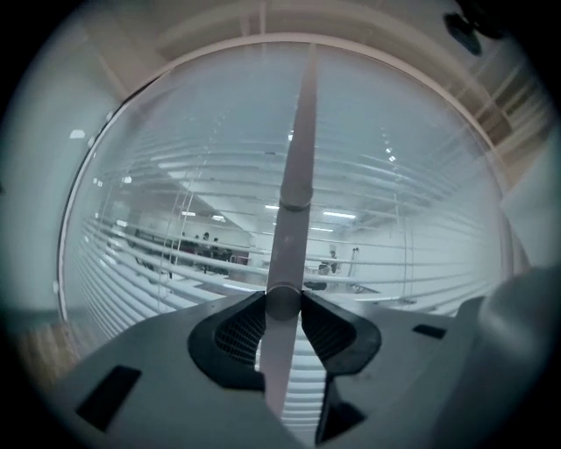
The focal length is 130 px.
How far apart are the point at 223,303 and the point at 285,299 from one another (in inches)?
2.06

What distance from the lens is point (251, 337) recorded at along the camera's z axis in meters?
0.08

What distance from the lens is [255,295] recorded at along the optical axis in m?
0.10

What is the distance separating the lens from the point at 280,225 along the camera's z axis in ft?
0.40

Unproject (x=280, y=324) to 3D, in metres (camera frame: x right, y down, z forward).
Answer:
(0.000, 0.093, 0.105)

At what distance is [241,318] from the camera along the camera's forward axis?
71 mm

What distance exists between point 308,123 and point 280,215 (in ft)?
0.46

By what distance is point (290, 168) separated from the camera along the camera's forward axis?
0.446ft

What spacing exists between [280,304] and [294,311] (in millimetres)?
14

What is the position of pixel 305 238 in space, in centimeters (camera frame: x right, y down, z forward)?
(2.2, 1.2, 12.0)

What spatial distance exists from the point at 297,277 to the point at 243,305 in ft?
0.20

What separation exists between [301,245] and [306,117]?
179 millimetres

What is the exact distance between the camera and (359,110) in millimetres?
202

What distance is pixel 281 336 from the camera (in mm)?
104

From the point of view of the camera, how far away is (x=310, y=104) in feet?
0.54

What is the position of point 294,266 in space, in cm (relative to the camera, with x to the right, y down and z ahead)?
(1.3, 3.9, 12.1)

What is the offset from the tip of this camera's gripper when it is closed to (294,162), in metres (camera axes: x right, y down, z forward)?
(0.006, -0.123, 0.029)

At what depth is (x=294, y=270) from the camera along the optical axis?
0.12 metres

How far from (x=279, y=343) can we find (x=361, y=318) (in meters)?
0.09
